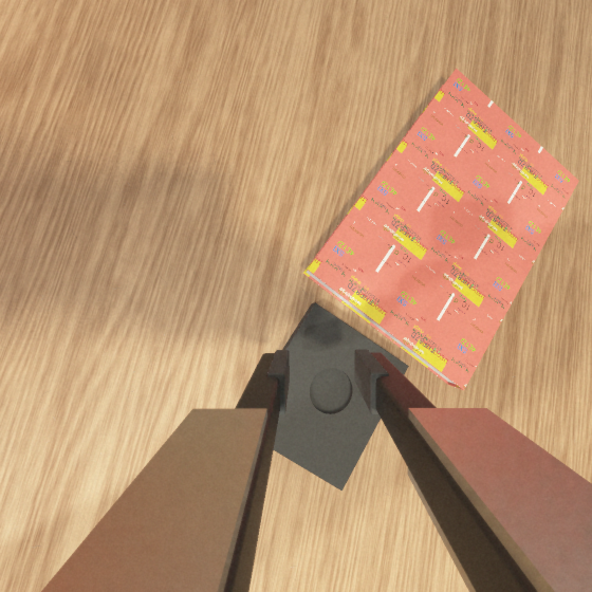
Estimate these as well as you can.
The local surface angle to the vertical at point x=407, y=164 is 90°.
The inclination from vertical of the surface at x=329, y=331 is 90°.
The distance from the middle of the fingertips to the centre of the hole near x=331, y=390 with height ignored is 3.3cm.
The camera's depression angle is 79°.
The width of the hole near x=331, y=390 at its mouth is 3.4cm.
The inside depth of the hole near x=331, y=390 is 0.4cm.
